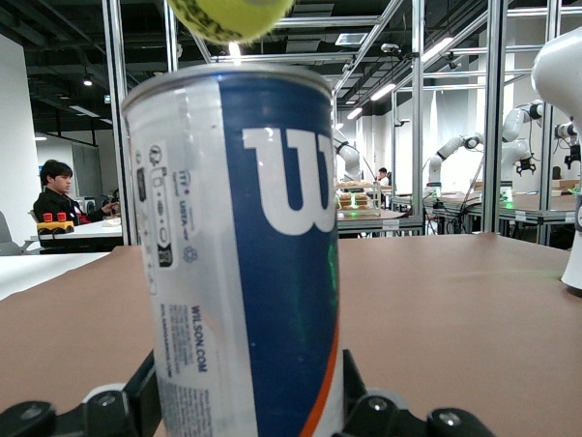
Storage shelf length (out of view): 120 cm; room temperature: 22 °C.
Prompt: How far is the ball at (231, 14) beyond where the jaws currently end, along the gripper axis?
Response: 8 mm

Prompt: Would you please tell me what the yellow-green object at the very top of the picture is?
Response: It is a tennis ball.

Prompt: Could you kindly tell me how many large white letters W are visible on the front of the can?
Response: There is one large white letter W.

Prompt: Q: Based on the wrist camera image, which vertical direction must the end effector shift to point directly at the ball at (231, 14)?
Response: up

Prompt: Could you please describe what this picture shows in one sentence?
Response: A gripper is holding a clear and blue cylindrical container up close over a brown work surface, with metal frames, white robot arms and people in the background of an indoor workspace.

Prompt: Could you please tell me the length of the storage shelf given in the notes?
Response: The storage shelf is given as 120 cm long.

